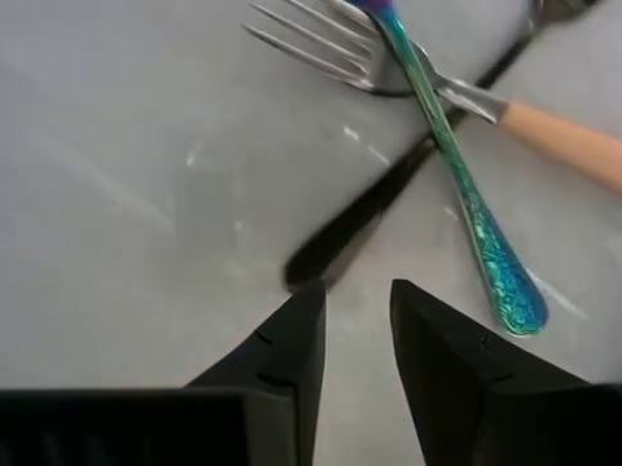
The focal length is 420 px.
So is the dark fork near column 367, row 221 further from the camera than 67mm, would you say? (Y/N)
=> Y
depth of the blue-teal fork near column 465, row 206
[millimetres] Use a full sentence.
=> From where the picture was taken, the blue-teal fork near column 465, row 206 is about 164mm away.
Give an estimate of the distance between the orange-handled fork near column 621, row 165 and the blue-teal fork near column 465, row 206. [millimetres] Use a full sentence.
=> A string stretched from the orange-handled fork near column 621, row 165 to the blue-teal fork near column 465, row 206 would measure 62mm.
